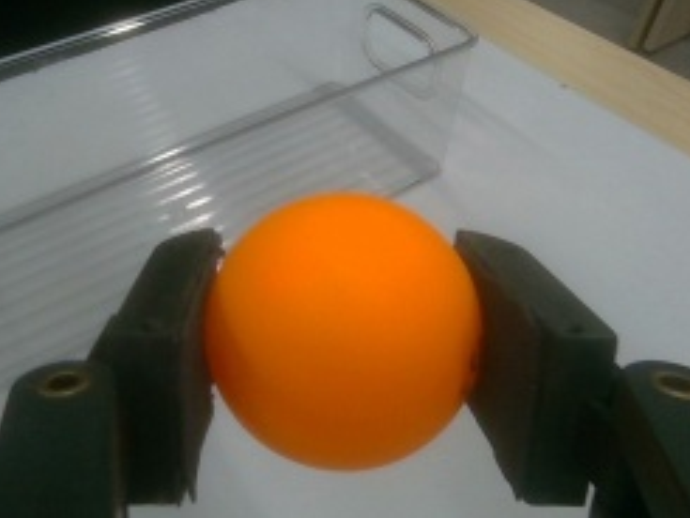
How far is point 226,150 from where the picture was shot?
210 mm

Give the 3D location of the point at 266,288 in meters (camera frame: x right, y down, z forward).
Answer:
(-0.010, 0.004, 0.076)

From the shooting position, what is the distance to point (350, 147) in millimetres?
253

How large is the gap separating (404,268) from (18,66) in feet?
0.74

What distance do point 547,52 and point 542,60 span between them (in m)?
0.01

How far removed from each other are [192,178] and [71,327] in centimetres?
7.9

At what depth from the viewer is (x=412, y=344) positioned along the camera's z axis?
7.5 centimetres

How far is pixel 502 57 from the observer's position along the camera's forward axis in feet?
1.25

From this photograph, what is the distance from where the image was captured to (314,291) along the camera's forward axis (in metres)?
0.07

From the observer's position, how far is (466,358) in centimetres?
8.2

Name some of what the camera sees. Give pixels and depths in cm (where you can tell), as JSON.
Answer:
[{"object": "clear plastic bin", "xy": [108, 164]}, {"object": "orange ball", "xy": [342, 327], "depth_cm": 7.3}]

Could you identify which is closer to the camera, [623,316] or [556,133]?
[623,316]

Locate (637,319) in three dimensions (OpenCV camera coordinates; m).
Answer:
(0.117, 0.024, 0.261)

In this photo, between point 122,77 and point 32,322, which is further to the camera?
point 122,77

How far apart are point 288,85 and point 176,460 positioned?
292mm

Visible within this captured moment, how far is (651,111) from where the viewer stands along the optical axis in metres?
0.39

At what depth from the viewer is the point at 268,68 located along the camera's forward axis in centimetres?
32.0

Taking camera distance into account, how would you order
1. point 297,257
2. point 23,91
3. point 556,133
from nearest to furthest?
1. point 297,257
2. point 23,91
3. point 556,133
